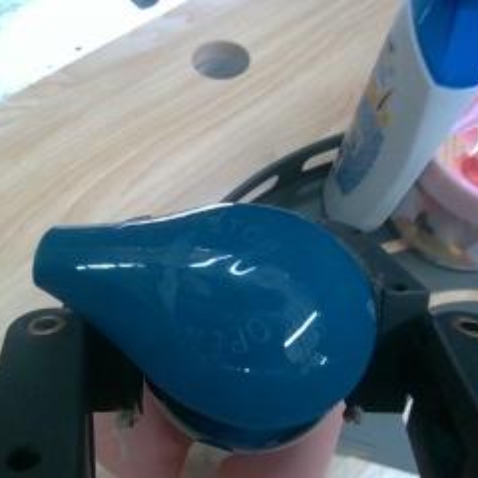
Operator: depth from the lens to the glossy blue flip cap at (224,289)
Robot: 6.9 centimeters.
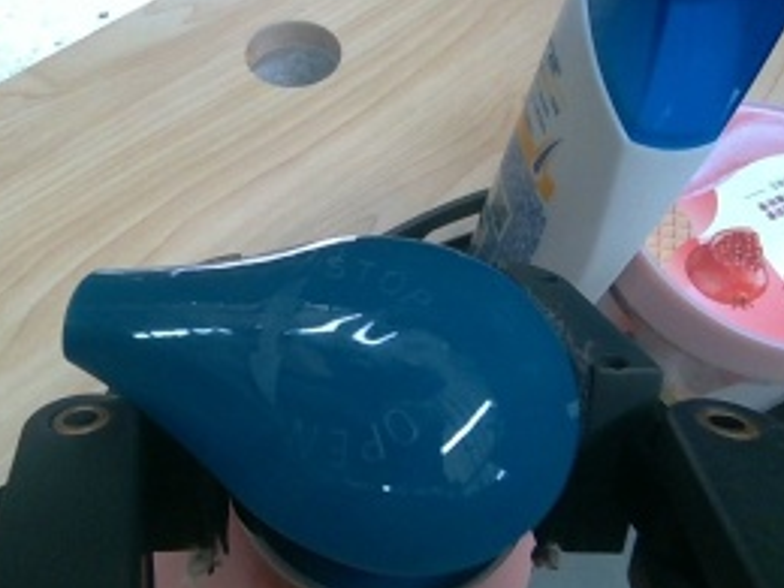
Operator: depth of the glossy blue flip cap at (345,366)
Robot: 6.9 centimeters.
